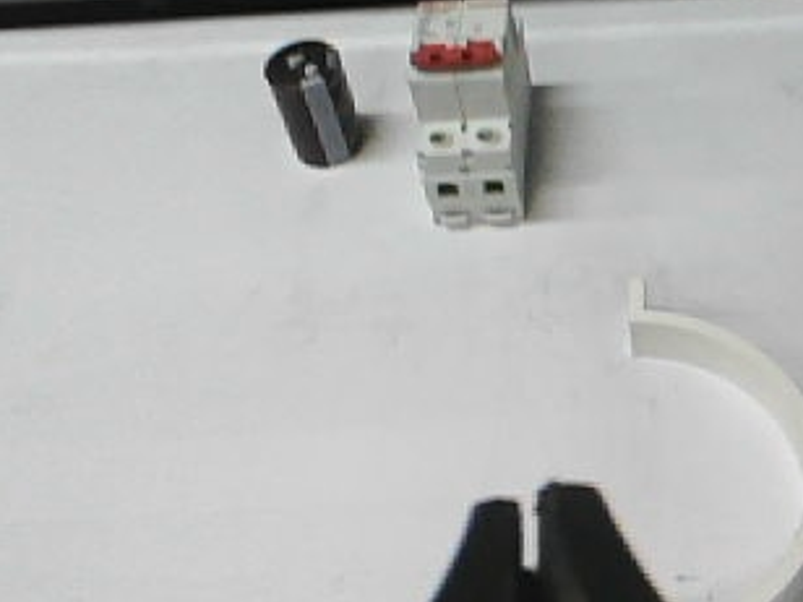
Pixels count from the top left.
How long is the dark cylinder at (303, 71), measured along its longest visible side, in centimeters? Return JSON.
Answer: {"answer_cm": 5.0}
